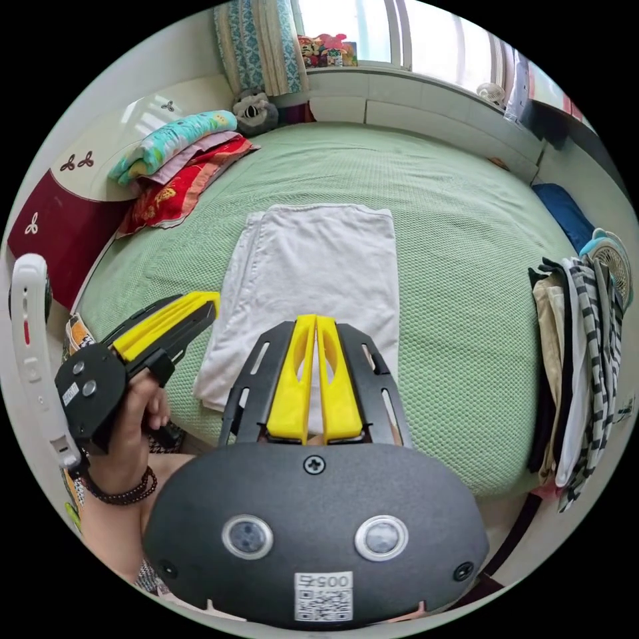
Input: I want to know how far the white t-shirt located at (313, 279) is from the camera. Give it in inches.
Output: 10.7 inches
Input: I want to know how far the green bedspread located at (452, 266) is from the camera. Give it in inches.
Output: 10.6 inches
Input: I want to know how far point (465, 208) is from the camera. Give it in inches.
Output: 13.2 inches
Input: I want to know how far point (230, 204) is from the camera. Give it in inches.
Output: 15.9 inches
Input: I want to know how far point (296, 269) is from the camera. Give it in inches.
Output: 11.0 inches
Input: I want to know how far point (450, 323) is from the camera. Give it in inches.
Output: 9.2 inches
